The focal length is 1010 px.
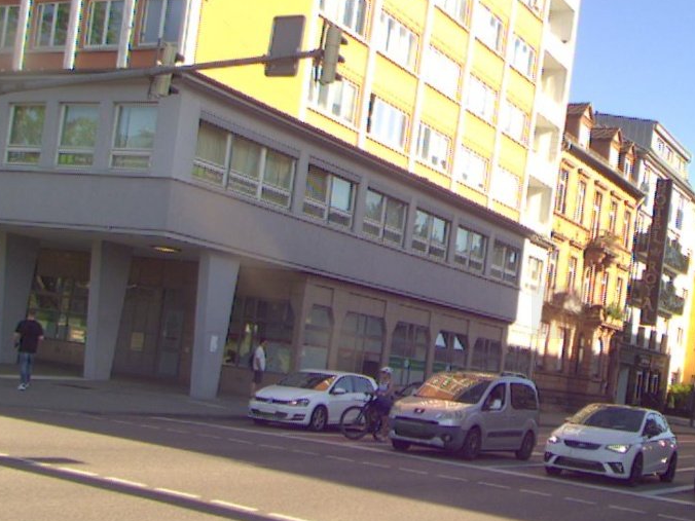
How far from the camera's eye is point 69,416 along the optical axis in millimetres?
19875

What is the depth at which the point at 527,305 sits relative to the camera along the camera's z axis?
4710cm

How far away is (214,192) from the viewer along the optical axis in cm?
2815

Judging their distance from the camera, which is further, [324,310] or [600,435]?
[324,310]

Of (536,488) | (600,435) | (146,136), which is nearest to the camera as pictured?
(536,488)

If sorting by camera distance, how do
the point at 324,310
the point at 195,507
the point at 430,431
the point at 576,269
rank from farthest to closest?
the point at 576,269 → the point at 324,310 → the point at 430,431 → the point at 195,507

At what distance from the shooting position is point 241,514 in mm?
9286

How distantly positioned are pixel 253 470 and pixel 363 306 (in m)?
22.2

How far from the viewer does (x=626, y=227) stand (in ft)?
195

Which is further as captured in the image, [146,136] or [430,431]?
[146,136]

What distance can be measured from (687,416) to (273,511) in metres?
54.8

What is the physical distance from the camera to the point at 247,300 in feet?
112

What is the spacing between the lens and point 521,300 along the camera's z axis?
45735 mm

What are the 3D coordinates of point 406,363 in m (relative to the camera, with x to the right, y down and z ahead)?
(2.28, 3.74, 38.30)

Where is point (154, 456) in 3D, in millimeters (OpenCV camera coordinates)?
(-2513, 2494, 13535)

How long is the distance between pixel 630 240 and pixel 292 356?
33.3 meters

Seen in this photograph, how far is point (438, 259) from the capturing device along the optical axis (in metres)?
39.3

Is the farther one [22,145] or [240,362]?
[240,362]

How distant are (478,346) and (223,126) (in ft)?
64.6

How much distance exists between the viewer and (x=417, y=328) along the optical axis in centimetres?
3869

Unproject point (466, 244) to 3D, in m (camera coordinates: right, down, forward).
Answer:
(4.92, -0.65, 41.78)

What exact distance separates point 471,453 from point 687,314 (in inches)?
2236

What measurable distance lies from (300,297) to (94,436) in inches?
677
